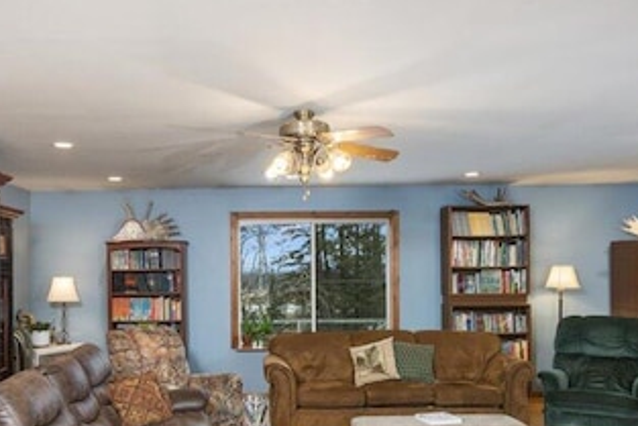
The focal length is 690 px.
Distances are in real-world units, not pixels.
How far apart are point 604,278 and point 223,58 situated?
21.0ft

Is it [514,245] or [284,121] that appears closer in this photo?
[284,121]

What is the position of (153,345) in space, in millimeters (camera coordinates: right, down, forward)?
(-1410, 1128, 5686)

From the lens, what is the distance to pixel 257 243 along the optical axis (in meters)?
8.10

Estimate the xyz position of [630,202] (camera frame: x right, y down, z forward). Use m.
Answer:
(3.51, -0.09, 8.34)

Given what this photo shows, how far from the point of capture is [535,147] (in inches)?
232

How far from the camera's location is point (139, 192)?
7911mm

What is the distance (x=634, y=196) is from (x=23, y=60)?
7187mm

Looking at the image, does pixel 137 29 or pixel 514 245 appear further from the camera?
pixel 514 245

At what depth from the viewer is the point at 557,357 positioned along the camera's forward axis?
6543mm

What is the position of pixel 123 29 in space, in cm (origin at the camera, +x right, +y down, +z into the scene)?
(-81, -75, 284)

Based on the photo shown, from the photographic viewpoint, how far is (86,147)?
17.3 feet

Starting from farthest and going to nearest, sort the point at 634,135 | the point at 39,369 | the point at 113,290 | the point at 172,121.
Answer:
the point at 113,290, the point at 634,135, the point at 172,121, the point at 39,369

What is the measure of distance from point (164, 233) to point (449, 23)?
17.6ft

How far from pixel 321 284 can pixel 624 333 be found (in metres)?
3.22

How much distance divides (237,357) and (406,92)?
4698 millimetres

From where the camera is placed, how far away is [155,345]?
569 cm

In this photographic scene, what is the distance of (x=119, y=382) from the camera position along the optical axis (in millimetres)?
4616

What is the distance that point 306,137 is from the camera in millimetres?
4261

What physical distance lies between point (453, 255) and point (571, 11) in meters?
5.19

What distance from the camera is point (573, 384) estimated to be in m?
6.32

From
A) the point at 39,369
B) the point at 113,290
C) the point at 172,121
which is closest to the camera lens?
the point at 39,369

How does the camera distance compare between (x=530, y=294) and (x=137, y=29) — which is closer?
(x=137, y=29)
